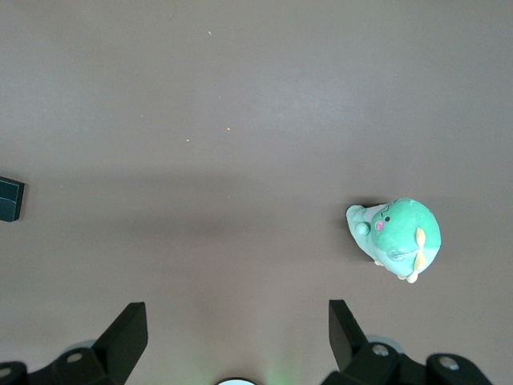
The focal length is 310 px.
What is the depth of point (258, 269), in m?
0.661
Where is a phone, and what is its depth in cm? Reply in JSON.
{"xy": [10, 199], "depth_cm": 61.4}
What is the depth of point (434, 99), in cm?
59.3
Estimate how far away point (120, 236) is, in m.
0.646
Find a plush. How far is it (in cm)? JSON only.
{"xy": [397, 238], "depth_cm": 47.1}
